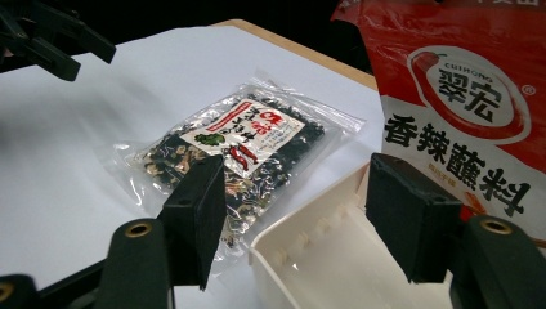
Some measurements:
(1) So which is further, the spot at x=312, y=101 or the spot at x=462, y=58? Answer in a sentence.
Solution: The more distant is the spot at x=312, y=101.
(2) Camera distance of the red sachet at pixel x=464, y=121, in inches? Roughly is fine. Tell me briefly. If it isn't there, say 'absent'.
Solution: Approximately 7 in.
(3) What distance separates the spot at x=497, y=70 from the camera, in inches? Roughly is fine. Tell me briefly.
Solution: Somewhere near 6 in.
